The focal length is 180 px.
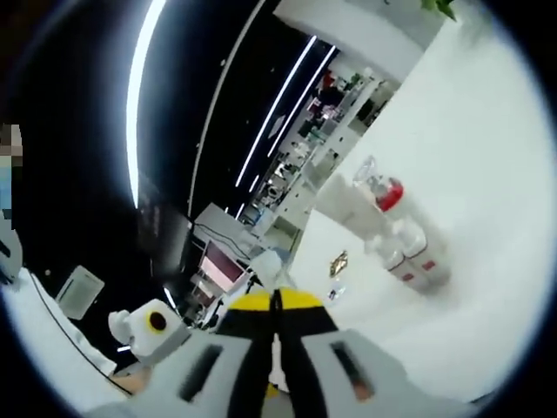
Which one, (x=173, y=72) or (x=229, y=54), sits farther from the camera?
(x=229, y=54)

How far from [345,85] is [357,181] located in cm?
543.6

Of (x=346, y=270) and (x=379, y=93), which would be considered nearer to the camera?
(x=346, y=270)

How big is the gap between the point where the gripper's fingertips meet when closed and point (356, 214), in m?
0.126

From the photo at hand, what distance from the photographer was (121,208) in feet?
6.571

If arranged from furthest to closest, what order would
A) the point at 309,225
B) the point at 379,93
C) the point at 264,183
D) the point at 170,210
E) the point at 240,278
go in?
1. the point at 264,183
2. the point at 379,93
3. the point at 309,225
4. the point at 240,278
5. the point at 170,210

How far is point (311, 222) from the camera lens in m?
0.968

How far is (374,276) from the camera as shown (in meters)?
0.282

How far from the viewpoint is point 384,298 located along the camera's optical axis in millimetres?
225

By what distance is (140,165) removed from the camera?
79.12 inches

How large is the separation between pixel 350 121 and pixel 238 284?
239.4cm

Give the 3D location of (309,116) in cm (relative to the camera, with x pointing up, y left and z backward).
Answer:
(255.9, -91.2, -457.8)

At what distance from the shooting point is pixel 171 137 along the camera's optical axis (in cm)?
224.8

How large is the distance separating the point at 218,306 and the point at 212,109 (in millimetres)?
2730

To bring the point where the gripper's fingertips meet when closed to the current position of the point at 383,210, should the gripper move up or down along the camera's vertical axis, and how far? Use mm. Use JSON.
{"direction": "up", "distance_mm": 53}

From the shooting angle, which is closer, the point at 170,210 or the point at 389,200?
the point at 389,200

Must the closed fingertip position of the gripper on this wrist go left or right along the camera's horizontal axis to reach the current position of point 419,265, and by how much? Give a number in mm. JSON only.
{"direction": "right", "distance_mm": 142}

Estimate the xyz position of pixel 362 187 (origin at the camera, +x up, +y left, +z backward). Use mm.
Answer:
(23, -98, -191)

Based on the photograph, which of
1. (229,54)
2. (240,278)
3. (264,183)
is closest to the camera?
(240,278)

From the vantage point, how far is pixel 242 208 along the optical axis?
582.9cm

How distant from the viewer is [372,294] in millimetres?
253

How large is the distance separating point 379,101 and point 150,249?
11.769 feet

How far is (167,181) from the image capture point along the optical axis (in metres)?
2.859

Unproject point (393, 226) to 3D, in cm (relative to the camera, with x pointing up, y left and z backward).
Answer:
(-1.8, -11.6, -15.3)

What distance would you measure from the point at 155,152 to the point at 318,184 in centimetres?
232.3

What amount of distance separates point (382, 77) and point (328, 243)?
283.1cm

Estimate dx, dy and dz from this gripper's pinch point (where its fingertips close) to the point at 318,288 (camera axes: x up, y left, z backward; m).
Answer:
(-0.161, -0.100, -0.322)
